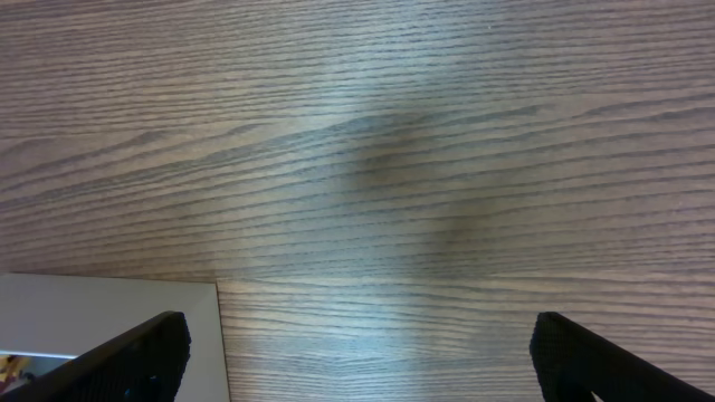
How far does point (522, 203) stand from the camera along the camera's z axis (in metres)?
0.249

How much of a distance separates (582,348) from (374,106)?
19.5 cm

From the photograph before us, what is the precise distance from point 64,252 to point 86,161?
0.283 ft

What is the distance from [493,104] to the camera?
0.766 ft

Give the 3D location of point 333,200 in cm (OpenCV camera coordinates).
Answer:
(-1.5, 0.1, 26.2)

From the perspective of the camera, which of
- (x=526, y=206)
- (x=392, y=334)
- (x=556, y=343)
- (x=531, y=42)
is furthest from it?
(x=392, y=334)

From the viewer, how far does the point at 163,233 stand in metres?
0.285

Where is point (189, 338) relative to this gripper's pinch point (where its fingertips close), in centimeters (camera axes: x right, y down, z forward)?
(-4.4, 0.2, 0.1)

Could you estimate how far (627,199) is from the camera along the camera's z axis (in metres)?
0.240

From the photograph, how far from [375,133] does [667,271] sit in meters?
0.225

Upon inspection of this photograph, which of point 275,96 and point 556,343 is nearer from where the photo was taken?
point 556,343

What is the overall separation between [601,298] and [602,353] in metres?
0.235

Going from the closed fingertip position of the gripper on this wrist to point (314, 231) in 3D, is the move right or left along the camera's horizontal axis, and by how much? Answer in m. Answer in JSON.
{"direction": "left", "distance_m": 0.029}

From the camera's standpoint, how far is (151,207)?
0.279m

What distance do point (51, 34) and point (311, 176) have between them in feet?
0.679

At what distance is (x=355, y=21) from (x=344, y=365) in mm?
261

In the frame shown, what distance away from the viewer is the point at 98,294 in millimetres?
283

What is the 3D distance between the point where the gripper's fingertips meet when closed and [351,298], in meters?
0.192

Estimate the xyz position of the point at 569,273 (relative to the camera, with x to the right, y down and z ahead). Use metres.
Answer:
(0.154, 0.053, 0.258)

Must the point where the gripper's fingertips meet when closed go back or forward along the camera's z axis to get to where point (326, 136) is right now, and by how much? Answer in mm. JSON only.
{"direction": "forward", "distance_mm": 156}

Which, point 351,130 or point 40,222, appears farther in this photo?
point 40,222

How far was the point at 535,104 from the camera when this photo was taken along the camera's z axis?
9.09 inches

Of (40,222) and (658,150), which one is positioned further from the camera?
(40,222)

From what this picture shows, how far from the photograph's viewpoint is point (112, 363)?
6.7cm

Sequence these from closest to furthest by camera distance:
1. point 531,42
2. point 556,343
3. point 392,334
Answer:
point 556,343 → point 531,42 → point 392,334

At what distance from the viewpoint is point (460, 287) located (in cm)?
27.0

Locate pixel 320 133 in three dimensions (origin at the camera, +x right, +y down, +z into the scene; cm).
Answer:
(-2.4, -4.6, 25.1)
